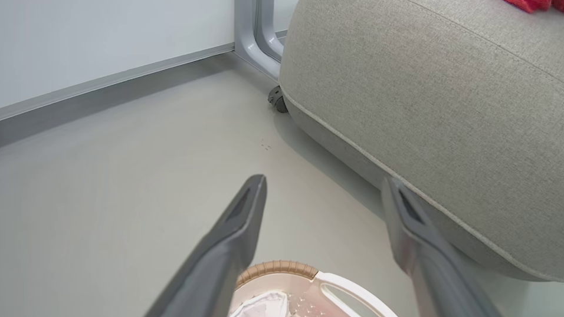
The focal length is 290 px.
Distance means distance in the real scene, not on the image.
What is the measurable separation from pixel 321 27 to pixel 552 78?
289 millimetres

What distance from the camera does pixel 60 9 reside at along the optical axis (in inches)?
17.25

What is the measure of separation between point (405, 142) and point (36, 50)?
54.8cm

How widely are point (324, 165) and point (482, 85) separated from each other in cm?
32.5

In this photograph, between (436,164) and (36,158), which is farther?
(36,158)

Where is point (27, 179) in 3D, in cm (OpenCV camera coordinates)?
(-39.0, 3.2, 47.1)

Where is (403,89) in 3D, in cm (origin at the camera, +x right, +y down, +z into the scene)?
(15.6, -8.9, 35.7)

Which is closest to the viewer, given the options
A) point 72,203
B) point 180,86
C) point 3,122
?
point 72,203

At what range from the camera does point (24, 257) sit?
1.286 feet

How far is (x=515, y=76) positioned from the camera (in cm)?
28.1

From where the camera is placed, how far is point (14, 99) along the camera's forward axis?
46.3cm

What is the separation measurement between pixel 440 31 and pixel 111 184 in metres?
0.521

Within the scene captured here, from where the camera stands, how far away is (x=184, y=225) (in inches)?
17.80

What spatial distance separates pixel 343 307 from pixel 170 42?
1.846 ft

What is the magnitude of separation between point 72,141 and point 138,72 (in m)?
0.170

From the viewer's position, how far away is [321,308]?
0.949 feet

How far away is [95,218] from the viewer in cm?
44.2

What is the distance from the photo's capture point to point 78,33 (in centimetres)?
47.2

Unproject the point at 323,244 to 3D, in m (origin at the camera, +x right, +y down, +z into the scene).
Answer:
(0.068, 0.139, 0.458)

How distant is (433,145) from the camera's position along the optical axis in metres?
0.356

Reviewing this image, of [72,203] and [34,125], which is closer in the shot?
[72,203]

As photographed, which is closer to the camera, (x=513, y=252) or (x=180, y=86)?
(x=513, y=252)

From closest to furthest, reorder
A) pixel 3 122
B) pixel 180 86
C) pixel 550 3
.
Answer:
pixel 550 3, pixel 3 122, pixel 180 86
